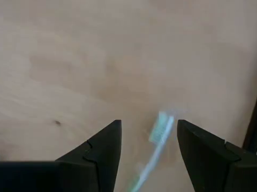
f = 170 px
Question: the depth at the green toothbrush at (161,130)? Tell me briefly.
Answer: Close to 17.7 cm.

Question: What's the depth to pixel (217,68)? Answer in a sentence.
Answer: It's 18.0 cm away.

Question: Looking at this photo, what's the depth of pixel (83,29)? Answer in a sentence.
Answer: That's 16.9 cm.

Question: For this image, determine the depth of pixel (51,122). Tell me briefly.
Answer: Approximately 16.9 cm.

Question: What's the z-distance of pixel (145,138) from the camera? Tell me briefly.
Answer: About 17.6 cm.

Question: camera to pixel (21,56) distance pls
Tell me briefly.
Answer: 16.5 cm.

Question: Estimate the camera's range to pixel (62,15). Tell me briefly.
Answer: Somewhere near 16.7 cm.

